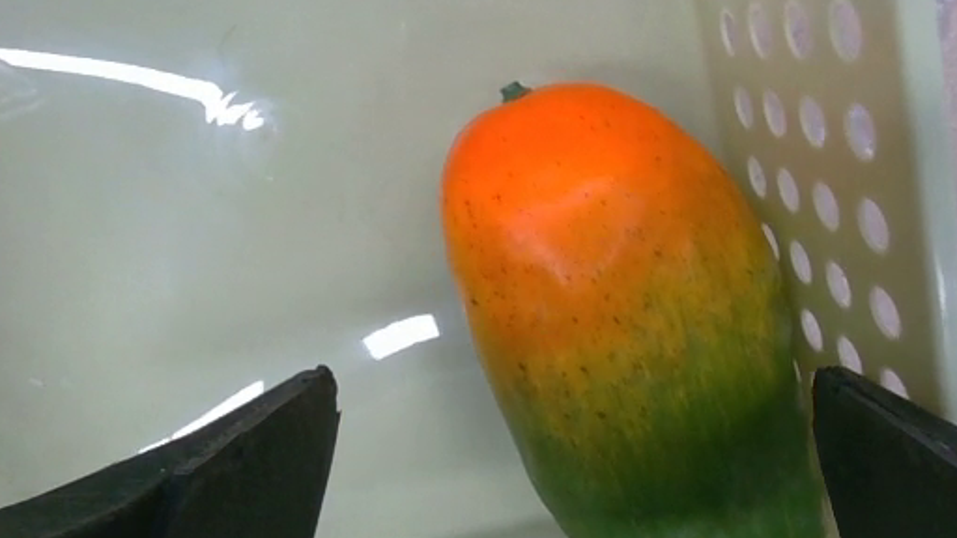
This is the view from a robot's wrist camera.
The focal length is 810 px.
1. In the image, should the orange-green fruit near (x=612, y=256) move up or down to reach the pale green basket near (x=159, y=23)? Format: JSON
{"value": "up"}
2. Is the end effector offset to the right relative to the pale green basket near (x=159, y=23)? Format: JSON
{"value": true}
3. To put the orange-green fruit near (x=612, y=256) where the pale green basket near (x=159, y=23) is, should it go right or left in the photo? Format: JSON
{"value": "left"}
